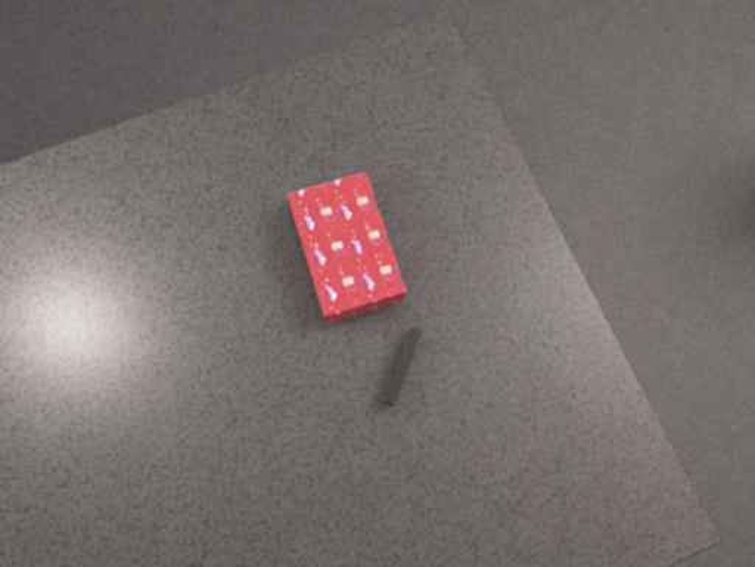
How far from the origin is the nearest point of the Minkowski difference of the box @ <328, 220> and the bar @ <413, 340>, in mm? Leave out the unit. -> 44
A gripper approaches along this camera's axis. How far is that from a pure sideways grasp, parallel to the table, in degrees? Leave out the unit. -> 73
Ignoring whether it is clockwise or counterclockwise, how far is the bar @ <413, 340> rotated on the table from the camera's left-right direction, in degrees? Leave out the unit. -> 69
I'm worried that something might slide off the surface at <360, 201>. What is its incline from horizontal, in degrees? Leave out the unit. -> 0
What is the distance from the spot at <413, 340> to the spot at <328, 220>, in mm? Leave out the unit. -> 204
